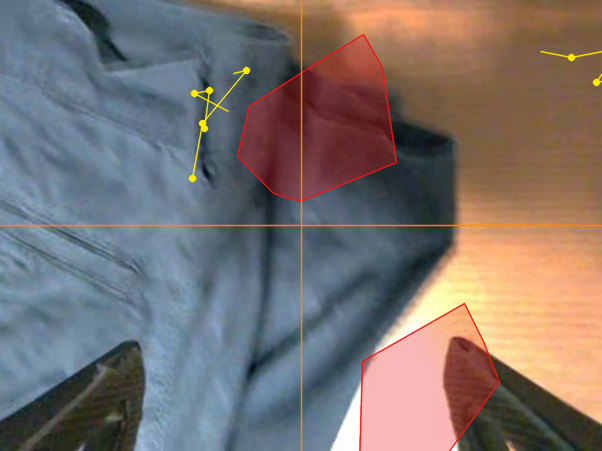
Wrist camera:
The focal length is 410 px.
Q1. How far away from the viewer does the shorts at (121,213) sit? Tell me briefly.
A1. About 8.1 in from the camera.

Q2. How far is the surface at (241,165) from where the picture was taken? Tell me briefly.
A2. Its depth is about 7.6 in.

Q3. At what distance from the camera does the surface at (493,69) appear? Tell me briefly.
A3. Estimated at 7.1 in.

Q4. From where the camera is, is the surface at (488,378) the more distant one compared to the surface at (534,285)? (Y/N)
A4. N

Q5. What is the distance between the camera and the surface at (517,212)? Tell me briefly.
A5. Maybe 7.1 in.

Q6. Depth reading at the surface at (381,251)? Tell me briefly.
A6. Maybe 7.4 in.

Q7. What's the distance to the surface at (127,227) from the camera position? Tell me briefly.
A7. The depth is 8.1 in.

